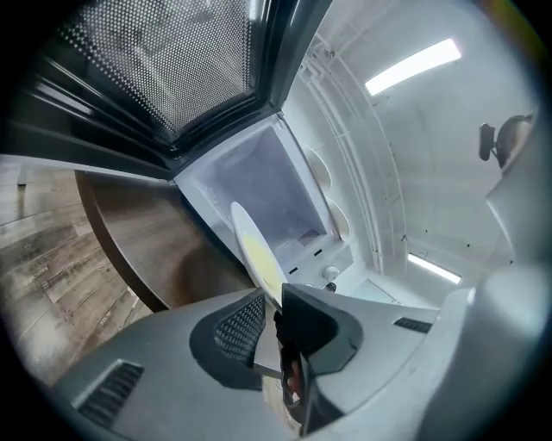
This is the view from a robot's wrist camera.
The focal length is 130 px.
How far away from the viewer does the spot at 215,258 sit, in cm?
I'd say 22.1 centimetres.
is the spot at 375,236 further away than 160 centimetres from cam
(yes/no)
Yes.
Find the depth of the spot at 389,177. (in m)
Looks like 2.192 metres.
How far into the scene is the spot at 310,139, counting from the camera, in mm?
It's roughly 2210 millimetres from the lens.
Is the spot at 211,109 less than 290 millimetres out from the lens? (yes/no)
Yes.
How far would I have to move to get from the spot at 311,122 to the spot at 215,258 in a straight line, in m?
Estimated: 2.836 metres.
